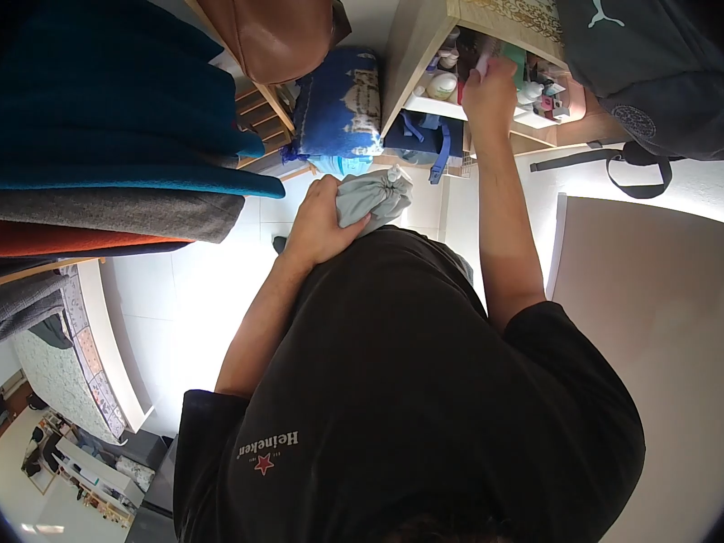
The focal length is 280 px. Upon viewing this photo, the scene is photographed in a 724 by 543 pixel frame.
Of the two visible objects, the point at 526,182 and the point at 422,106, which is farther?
the point at 526,182

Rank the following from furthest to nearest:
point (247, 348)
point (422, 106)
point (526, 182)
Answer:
point (526, 182) → point (422, 106) → point (247, 348)

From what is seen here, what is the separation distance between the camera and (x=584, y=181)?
0.414 metres

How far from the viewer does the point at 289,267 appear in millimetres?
384

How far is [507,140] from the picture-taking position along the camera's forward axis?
0.319m

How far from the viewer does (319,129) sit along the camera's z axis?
668 millimetres

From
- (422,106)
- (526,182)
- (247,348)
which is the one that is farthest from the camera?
(526,182)

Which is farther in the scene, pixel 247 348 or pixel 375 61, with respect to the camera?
pixel 375 61

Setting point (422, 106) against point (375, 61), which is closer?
point (422, 106)

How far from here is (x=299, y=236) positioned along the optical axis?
0.393 metres

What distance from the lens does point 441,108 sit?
1.370ft

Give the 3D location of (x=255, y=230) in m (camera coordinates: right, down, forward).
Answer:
(-0.538, -0.214, 1.332)

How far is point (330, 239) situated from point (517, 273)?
0.852ft

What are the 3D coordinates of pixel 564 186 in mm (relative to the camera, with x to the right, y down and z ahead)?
(448, -194, 474)

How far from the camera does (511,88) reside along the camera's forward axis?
0.933 feet

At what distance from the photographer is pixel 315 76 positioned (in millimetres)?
644

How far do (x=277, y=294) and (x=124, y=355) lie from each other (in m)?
1.911

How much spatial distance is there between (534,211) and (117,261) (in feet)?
6.913

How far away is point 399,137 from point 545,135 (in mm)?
399

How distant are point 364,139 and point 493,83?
1.491 ft

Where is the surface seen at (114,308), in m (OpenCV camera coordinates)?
(-1.639, 0.221, 1.274)

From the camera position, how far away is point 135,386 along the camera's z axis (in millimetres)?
1440

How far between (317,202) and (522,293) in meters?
0.308
